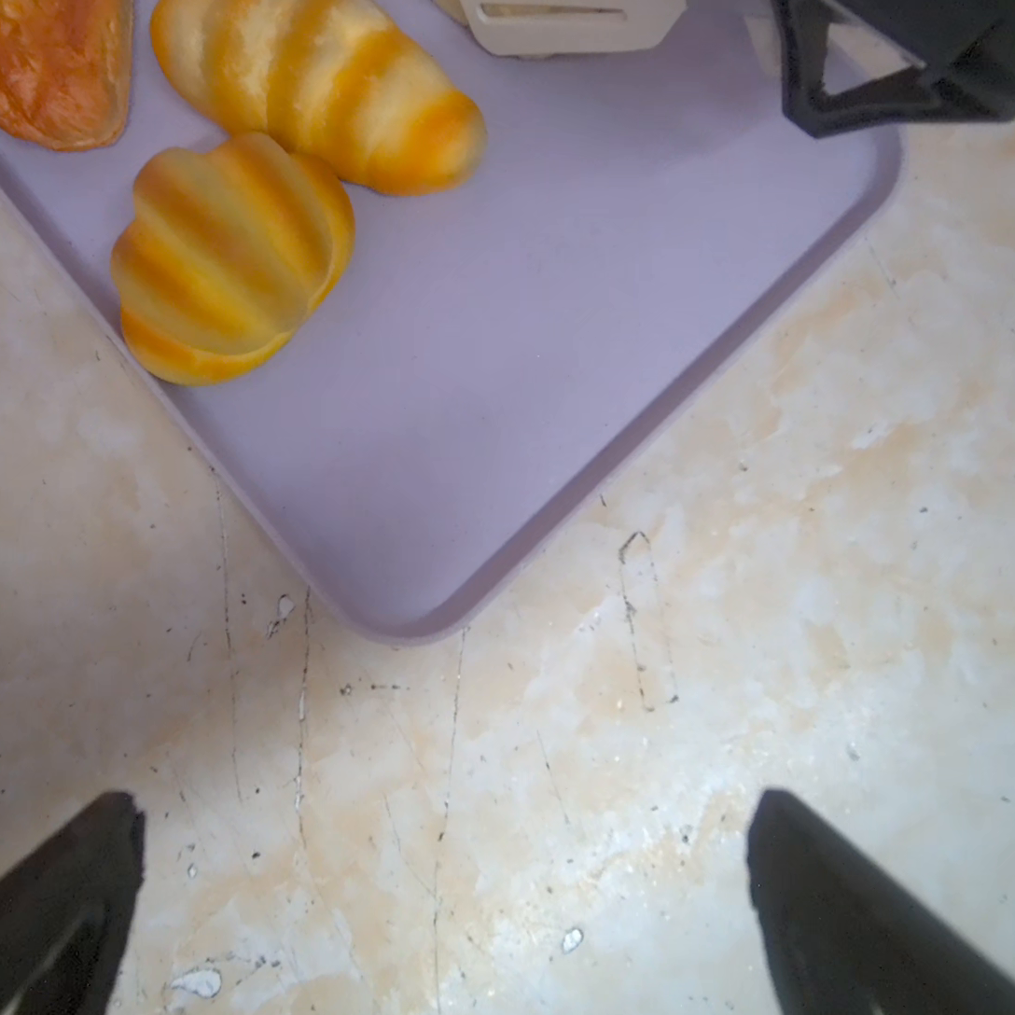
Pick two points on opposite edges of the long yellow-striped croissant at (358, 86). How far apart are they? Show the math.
Physical size ≈ 12.9 cm
Opposite edges: (159, 3), (485, 140)
Size in pixels = √((485 − 159)² + (140 − 3)²) = 354 px
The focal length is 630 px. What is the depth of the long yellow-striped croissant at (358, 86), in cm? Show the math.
Distance = focal length × physical size ÷ size in pixels = 630 × 12.9 ÷ 354 = 23.0 cm
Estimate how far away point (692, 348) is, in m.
0.23
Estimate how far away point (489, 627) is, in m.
0.22
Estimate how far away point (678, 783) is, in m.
0.21
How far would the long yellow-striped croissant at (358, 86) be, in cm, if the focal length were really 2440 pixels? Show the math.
Distance = focal length × physical size ÷ size in pixels = 2440 × 12.9 ÷ 354 = 88.9 cm
